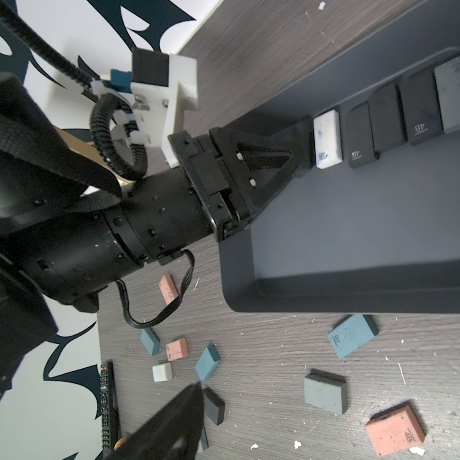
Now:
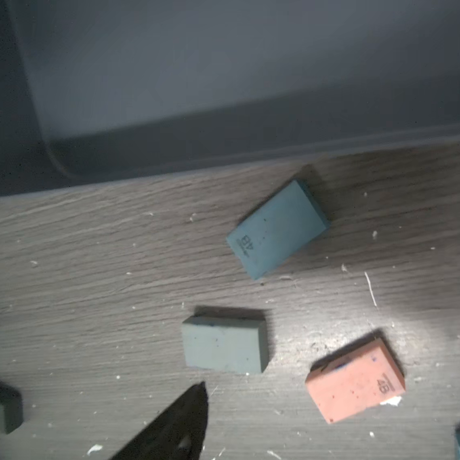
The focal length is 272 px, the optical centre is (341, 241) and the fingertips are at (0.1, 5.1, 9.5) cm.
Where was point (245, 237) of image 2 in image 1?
[336, 336]
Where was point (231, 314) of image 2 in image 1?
[328, 376]
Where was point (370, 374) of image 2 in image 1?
[401, 427]
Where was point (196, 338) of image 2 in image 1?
[310, 387]
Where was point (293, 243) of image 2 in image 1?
[359, 342]
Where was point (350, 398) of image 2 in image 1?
[390, 441]
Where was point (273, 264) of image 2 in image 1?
[349, 352]
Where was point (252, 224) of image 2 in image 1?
[339, 329]
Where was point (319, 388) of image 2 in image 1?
[372, 431]
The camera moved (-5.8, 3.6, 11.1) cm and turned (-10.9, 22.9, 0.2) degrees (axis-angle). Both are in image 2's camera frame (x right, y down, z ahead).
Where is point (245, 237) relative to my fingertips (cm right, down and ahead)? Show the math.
Match in image 1: (336, 336)
Lens distortion: small, but non-square pixels can throw off triangulation
Depth ≈ 13.0 cm
Right of the camera = (x - centre x) * depth / focal length = (245 - 341) * 13.0 / 272 = -4.6 cm
Down from the camera = (y - centre y) * depth / focal length = (237 - 241) * 13.0 / 272 = -0.2 cm
Offset = (right, down, depth) - fingertips = (-4.6, -0.2, 13.0) - (0.1, 5.1, 9.5) = (-4.7, -5.3, 3.5) cm
Would the fingertips close on that exact spot? no
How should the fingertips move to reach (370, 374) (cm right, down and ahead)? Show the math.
Match in image 1: (401, 427)
Lens distortion: small
With the camera's turn undone = (401, 427) rotated by (10.9, -22.9, -0.2) degrees = (290, 358)
Shift in x = 290 - 370 = -80 px
Pixels from centre = 290 - 341 = -51 px
Depth = (focal length * move right - pixels from centre * move ahead) / shift = (272 * (-5.8) - (-51) * 11.1) / (-80) = (-1577.6 - (-566.1)) / (-80) = -1011.5 / (-80) = 12.6 cm
Right of the camera ≈ 1.4 cm
Down from the camera ≈ 5.7 cm
Offset = (right, down, depth) - fingertips = (1.4, 5.7, 12.6) - (0.1, 5.1, 9.5) = (1.3, 0.6, 3.1) cm
Would the fingertips close on that exact spot? no
